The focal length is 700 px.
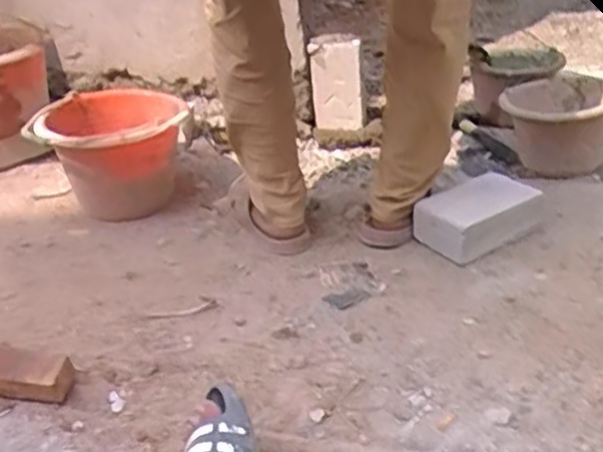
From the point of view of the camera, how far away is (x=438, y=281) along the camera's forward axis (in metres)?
1.18

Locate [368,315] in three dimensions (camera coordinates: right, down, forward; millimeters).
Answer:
(106, 141, 1095)

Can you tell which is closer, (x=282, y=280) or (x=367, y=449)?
(x=367, y=449)

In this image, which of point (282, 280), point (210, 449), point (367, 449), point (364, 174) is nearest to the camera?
point (210, 449)

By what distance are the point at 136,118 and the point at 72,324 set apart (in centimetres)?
56.7

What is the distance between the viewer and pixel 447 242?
1.20m

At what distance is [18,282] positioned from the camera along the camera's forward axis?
1.22m

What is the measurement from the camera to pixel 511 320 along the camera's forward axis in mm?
1054

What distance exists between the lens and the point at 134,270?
123.3 cm

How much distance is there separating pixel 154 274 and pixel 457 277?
1.709 feet

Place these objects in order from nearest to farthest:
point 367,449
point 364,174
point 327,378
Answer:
point 367,449 → point 327,378 → point 364,174

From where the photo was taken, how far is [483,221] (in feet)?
3.91

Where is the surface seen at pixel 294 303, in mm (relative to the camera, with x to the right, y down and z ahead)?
(-12, 126, 1134)

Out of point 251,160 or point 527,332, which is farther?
point 251,160

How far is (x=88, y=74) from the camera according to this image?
6.299 feet

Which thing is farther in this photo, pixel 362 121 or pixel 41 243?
pixel 362 121

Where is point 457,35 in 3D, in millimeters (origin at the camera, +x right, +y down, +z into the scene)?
(229, -280, 1025)

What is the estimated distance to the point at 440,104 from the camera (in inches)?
43.84

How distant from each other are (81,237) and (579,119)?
3.389 feet

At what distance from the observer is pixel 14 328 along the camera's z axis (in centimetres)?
106.9

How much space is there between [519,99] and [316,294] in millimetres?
746

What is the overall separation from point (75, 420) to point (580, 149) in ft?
3.77

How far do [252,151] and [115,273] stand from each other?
32.5 centimetres
